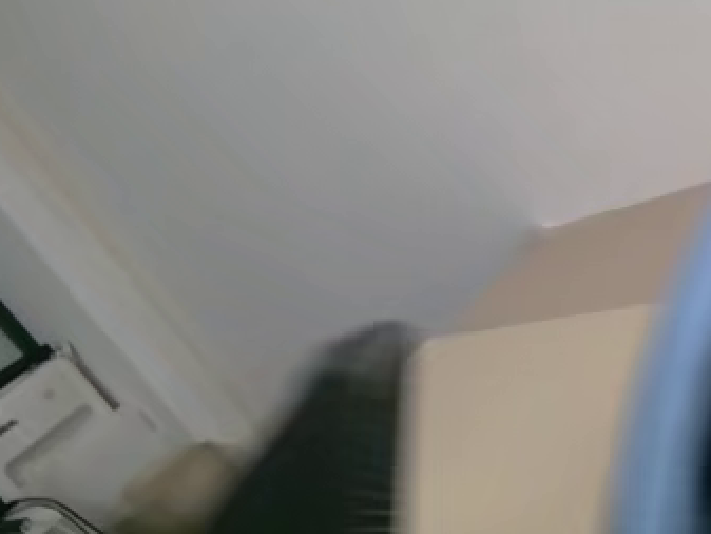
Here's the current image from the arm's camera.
For this image, determine the depth of the surface at (674,364). Give it in m. Tell me briefly.
=> 0.074 m.
Does the surface at (612,216) sit beyond the 1.4 m mark from the camera?
=> no
Depth estimate for the surface at (361,389), please. Give it in m. Tell me briefly.
=> Estimated at 0.078 m.
How much distance separates the camera from the surface at (667,374) (m)? Tell me briefly.
=> Somewhere near 0.074 m.
For this image, determine the depth of the surface at (465,79). Give it in m. Tell me briefly.
=> It's 0.825 m away.
Camera-to-surface at (604,199) range (m)? Tell me briefly.
=> Maybe 0.802 m.
